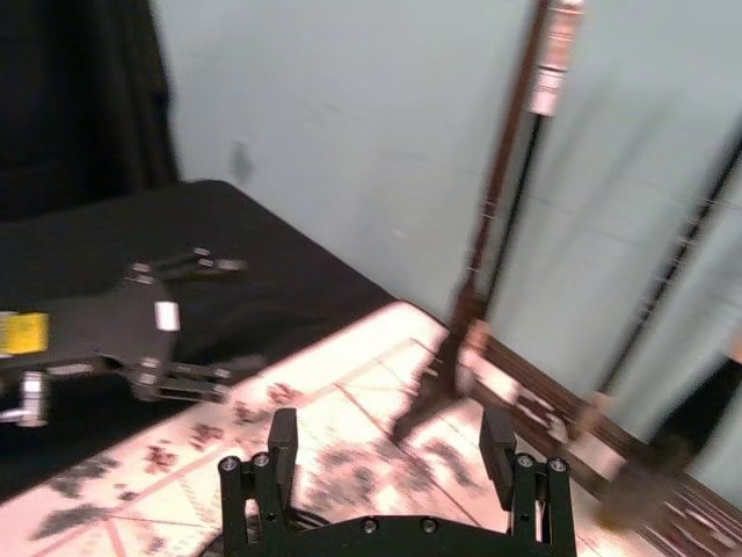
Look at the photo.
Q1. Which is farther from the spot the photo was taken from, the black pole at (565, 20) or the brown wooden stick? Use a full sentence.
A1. Comparing the black pole at (565, 20) with the brown wooden stick, the object at greater depth is the brown wooden stick.

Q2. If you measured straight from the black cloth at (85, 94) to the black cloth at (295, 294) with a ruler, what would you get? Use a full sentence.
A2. The vector from the black cloth at (85, 94) to the black cloth at (295, 294) has a length of 56.8 cm.

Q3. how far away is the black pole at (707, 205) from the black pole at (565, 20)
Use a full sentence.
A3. The distance from the black pole at (565, 20) to the black pole at (707, 205) is 9.9 cm.

